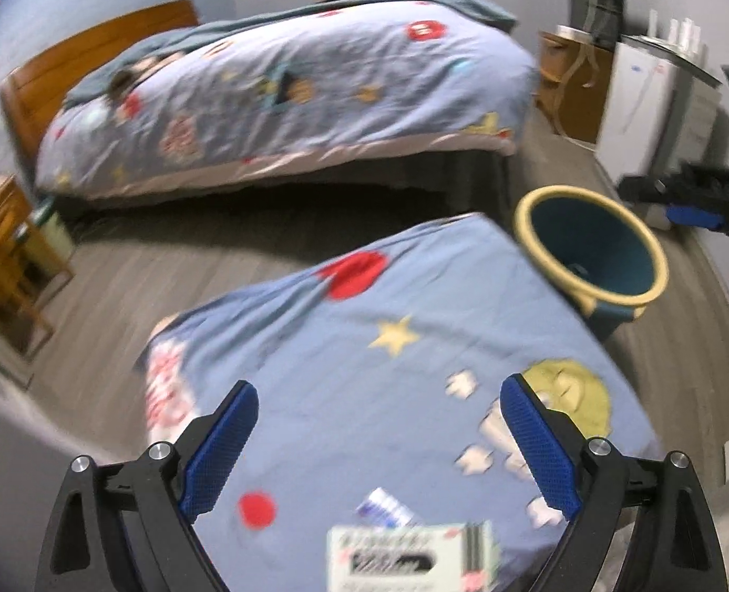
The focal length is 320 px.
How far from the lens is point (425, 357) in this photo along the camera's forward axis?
0.33m

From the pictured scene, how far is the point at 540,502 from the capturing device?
21.6cm

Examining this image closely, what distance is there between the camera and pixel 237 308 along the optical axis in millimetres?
381

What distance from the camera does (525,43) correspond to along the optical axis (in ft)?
6.40

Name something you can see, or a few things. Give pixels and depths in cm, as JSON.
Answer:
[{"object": "small blue-and-white wrapper", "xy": [383, 506], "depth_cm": 24.1}, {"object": "light blue cartoon-print bedspread", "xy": [380, 357], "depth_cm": 34.0}]

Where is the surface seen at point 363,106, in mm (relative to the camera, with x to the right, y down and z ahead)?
(-6, -354, 531)

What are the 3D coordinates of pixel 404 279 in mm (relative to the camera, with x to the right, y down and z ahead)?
(50, -20, 400)

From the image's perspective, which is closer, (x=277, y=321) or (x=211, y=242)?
(x=277, y=321)

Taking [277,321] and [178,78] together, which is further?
[178,78]

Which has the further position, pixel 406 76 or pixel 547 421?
pixel 406 76

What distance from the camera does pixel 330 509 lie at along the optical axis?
0.796ft

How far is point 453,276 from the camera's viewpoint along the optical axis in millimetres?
394

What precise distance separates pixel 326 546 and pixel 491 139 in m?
0.55

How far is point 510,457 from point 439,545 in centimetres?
10.9

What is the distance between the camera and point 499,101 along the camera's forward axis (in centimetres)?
39.7

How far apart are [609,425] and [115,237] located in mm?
1501

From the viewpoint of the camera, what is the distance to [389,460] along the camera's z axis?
26.9 centimetres

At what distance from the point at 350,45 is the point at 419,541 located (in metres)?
0.74
